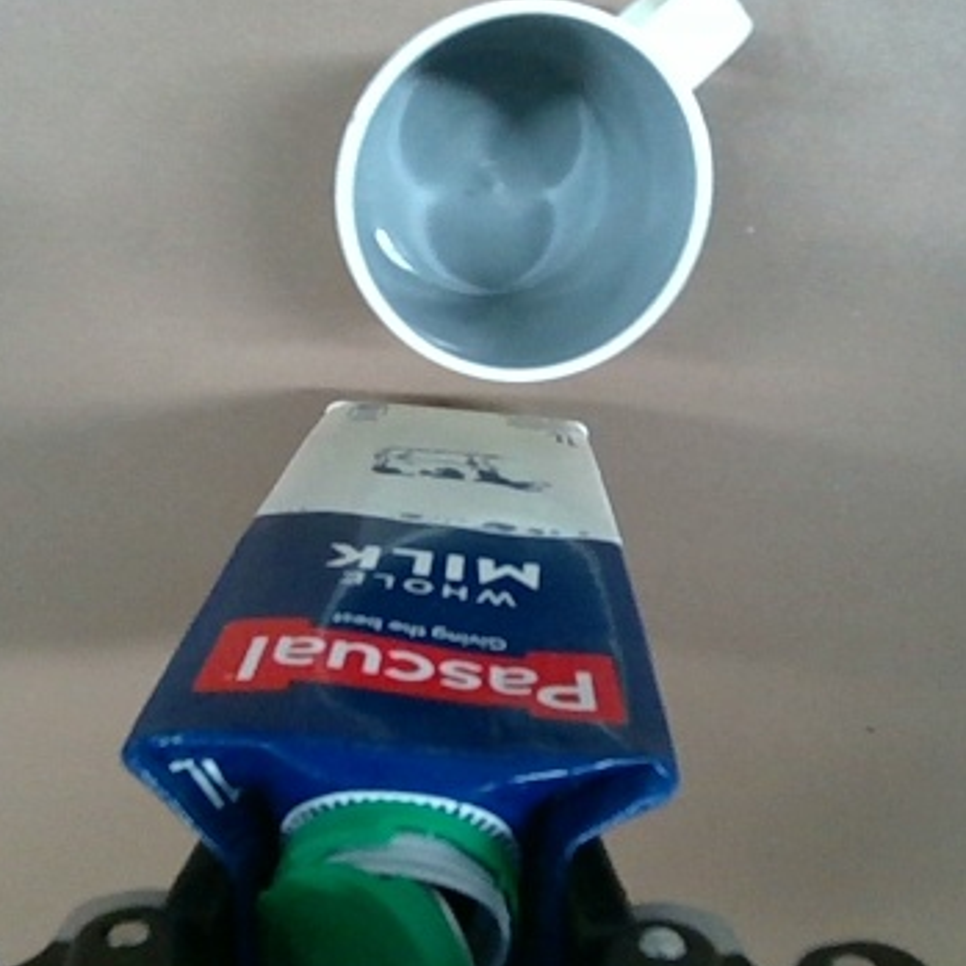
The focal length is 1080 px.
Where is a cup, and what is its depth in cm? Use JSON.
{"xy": [527, 164], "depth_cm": 32.3}
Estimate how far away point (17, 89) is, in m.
0.31
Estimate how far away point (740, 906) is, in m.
0.42
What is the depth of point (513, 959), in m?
0.14
